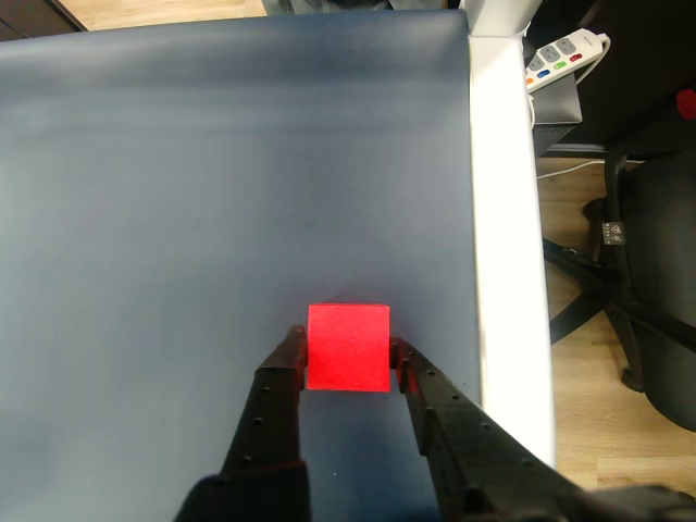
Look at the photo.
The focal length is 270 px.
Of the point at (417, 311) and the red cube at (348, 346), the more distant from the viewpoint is the point at (417, 311).
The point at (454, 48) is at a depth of 186 millimetres.
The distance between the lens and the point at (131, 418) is 171 millimetres.
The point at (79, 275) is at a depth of 188 millimetres.
